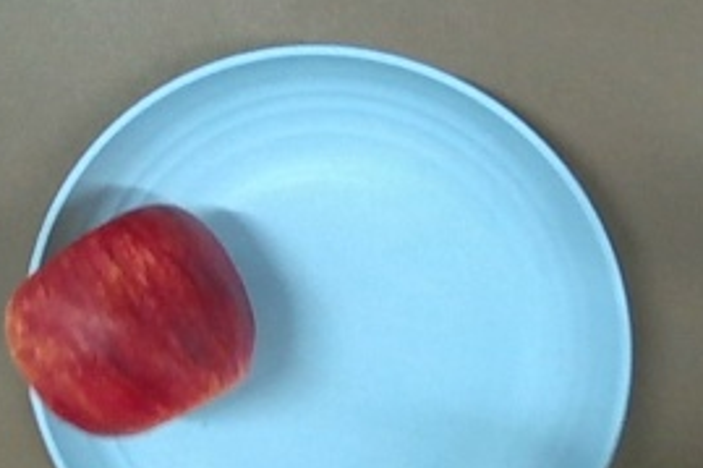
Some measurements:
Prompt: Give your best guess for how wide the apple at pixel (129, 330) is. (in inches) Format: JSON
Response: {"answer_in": 2.7}

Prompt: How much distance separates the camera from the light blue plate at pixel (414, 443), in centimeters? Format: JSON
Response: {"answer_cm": 35.4}

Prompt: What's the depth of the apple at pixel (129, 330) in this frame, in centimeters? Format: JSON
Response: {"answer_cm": 28.8}

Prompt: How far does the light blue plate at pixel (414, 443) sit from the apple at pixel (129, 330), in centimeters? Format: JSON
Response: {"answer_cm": 11.3}

